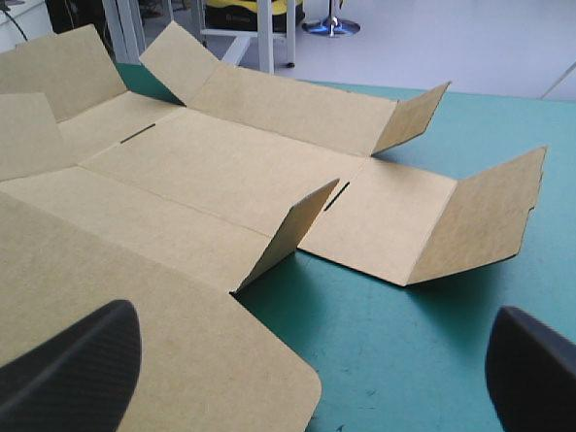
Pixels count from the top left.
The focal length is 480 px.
the box near 223,164 offset left or right	left: 9.9 cm
depth to the box near 223,164	53.9 cm
